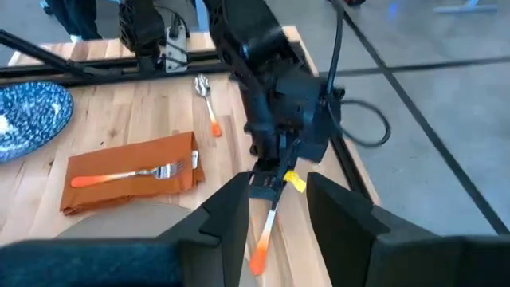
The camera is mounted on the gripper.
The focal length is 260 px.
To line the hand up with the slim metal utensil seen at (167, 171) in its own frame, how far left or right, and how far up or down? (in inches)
Left: 6.4 in; down: 6.1 in.
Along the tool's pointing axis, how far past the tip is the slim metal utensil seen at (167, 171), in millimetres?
315 mm.
